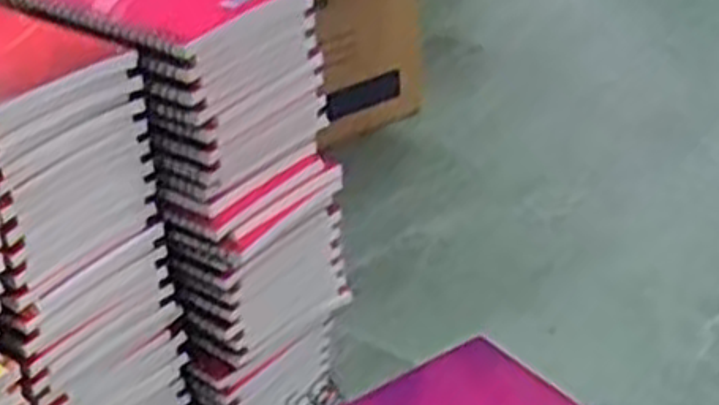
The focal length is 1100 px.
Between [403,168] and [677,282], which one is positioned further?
[403,168]

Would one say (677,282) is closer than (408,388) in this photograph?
No

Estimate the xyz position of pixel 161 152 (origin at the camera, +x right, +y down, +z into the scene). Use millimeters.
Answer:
(-96, -24, 535)

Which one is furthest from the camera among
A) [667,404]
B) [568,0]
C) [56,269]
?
[568,0]

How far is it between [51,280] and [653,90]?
2.165 ft

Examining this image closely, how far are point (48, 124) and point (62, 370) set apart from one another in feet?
0.403

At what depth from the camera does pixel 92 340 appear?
1.744ft

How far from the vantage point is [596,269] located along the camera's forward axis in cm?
76.9

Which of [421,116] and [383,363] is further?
[421,116]

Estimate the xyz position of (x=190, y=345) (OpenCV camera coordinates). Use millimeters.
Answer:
(-92, 78, 595)

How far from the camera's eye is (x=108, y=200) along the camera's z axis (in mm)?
521

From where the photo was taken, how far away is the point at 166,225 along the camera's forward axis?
1.803 feet

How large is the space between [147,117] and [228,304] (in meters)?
0.109

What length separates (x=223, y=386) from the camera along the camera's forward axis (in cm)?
60.5

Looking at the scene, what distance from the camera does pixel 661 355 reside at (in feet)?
2.291

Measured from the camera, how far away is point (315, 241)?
61.7 cm

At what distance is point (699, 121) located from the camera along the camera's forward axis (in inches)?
36.96

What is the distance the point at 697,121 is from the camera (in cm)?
94.2

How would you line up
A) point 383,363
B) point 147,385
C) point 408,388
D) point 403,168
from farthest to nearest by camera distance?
point 403,168, point 383,363, point 147,385, point 408,388

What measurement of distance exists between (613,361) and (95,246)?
339 millimetres

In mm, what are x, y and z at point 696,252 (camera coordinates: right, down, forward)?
(236, 35, 779)

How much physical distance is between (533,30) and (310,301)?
805 millimetres

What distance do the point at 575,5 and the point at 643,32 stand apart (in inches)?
3.77
